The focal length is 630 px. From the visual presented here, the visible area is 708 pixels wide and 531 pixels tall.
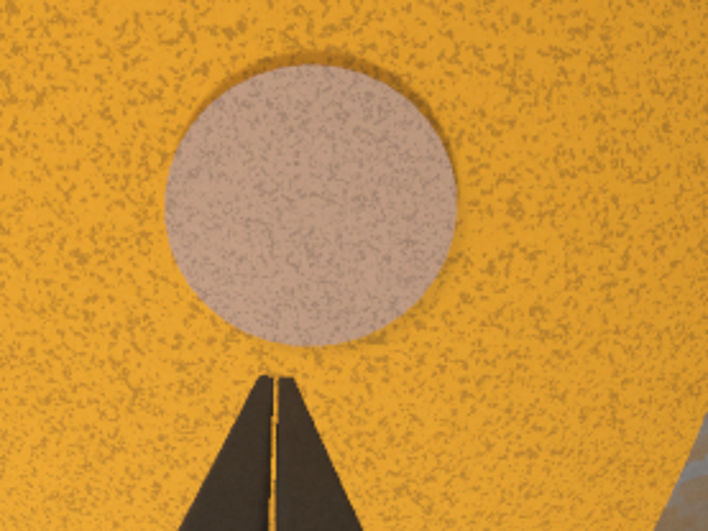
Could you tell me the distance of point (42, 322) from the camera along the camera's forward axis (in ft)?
0.629

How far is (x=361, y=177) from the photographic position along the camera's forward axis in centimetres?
18.1

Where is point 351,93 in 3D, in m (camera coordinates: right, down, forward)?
(0.000, -0.048, 0.172)

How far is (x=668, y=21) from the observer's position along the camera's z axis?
0.176m

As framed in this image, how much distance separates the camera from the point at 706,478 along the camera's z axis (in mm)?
1296

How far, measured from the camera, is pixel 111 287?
18.9cm

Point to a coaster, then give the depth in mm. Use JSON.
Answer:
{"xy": [310, 205], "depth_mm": 182}

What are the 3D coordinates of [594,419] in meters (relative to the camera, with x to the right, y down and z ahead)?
(0.094, 0.060, 0.228)

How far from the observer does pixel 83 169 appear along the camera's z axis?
17.5cm

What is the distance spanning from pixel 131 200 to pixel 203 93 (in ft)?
0.130

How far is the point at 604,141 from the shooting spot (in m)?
0.188

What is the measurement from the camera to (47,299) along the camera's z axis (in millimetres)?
189
